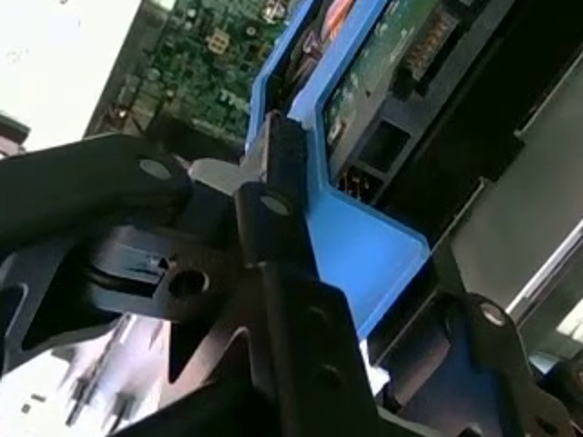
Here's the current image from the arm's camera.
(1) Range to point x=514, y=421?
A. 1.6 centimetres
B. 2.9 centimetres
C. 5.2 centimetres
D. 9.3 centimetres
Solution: D
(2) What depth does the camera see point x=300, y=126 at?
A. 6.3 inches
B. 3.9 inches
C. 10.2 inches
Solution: A
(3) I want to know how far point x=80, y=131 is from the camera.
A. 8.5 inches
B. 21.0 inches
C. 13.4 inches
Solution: C
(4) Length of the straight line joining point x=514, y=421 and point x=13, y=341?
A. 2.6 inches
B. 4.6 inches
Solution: A
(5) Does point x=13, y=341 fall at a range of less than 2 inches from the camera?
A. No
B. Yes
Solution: A
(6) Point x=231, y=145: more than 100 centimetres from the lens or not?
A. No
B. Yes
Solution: A
